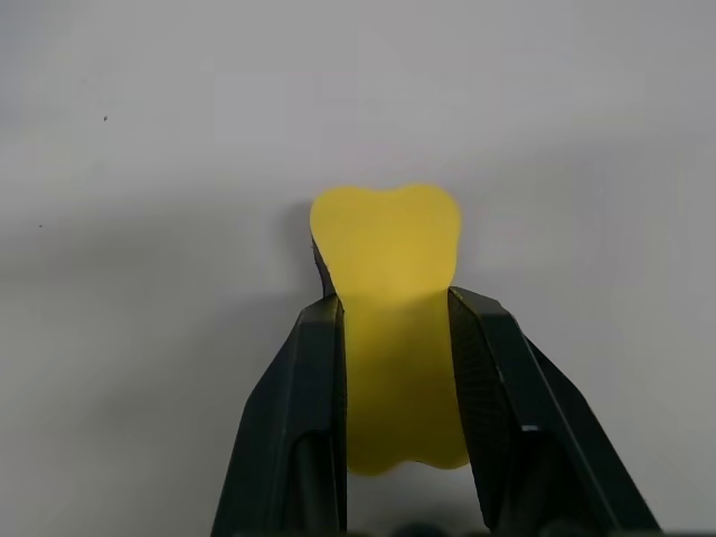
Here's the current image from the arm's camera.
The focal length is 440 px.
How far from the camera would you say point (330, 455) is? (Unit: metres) About 0.062 metres.
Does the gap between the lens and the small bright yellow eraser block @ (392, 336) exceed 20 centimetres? No.
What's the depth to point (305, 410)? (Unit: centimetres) About 6.3 centimetres.
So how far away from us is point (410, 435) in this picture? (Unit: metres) About 0.090 metres.
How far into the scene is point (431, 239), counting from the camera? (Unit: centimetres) About 10.3 centimetres.
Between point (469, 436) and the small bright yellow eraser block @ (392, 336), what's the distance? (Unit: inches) About 1.0 inches.
